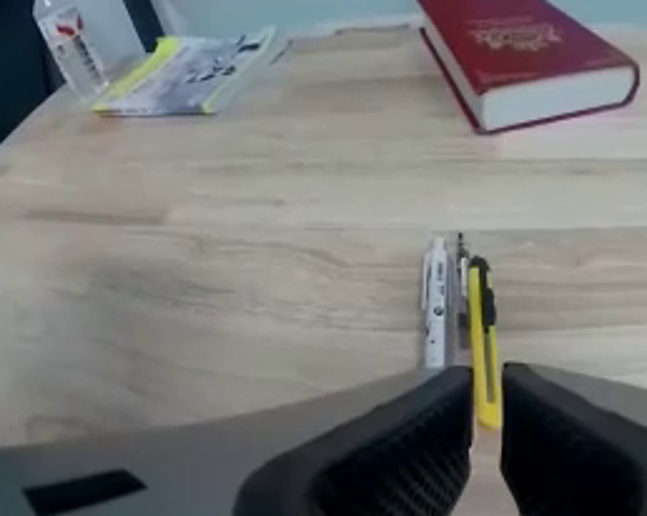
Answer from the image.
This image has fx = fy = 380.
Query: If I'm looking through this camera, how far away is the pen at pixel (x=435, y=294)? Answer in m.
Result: It's about 0.228 metres away.
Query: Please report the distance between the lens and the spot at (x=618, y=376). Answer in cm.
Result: 16.2 centimetres from the camera.
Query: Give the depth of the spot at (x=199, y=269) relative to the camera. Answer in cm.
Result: Around 31.6 centimetres.
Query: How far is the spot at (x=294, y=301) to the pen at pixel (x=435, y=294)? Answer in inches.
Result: My estimate is 3.7 inches.
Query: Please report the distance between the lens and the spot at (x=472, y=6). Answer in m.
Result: That's 0.379 metres.
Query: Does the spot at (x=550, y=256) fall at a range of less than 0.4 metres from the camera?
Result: yep
